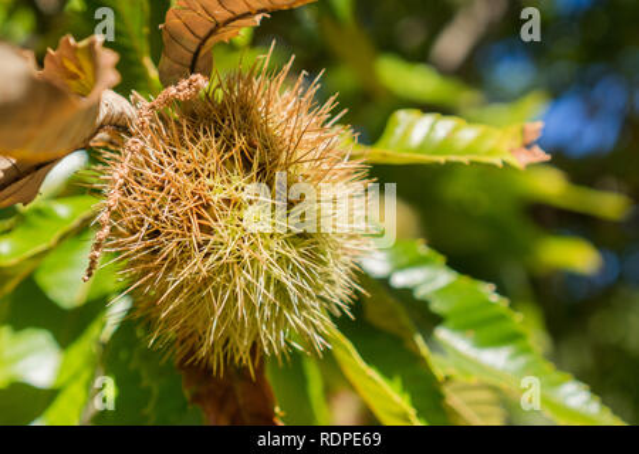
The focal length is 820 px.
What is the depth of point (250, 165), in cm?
18.9
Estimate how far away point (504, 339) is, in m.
0.241
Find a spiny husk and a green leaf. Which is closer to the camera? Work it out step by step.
Spiny husk: at (205, 220), depth: about 18.3 cm
Green leaf: at (486, 332), depth: about 24.3 cm
Comparison: 18.3 < 24.3
Closer to the camera: spiny husk
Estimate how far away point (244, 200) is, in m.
0.184
